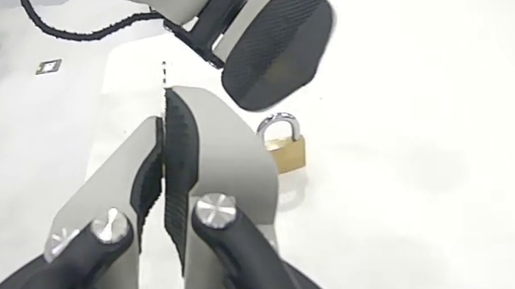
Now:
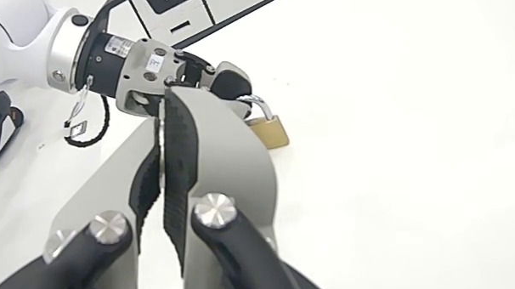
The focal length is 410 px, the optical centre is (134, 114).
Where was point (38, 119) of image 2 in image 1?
[10, 44]
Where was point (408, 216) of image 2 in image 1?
[440, 281]
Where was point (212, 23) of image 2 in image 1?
out of view
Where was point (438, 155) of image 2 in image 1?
[478, 223]
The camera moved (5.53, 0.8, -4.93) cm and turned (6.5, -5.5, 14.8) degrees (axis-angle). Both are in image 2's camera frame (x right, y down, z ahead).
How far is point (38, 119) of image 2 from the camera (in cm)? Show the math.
In image 1: (10, 44)
Lens distortion: small
Corrected for the turn = (10, 44) rotated by (-6.5, 5.5, -14.8) degrees = (45, 120)
Shift in x = 45 - 38 = 7 px, too small to triangulate
Depth ~ 266.2 cm
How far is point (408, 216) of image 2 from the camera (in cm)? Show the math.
In image 1: (440, 281)
Lens distortion: too large to triangulate
Depth ~ 26.2 cm
